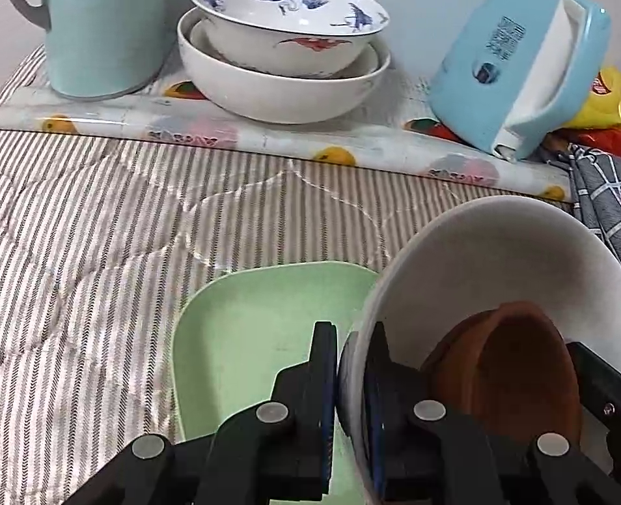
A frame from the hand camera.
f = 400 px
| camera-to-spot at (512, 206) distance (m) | 0.115 |
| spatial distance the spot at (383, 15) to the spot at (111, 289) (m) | 0.316 |
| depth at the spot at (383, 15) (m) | 0.312 |
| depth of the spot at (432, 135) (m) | 0.395 |
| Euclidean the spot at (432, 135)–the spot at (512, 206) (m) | 0.307 |
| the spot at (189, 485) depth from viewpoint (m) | 0.068 |
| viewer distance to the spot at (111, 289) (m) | 0.243 |
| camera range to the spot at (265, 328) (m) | 0.238 |
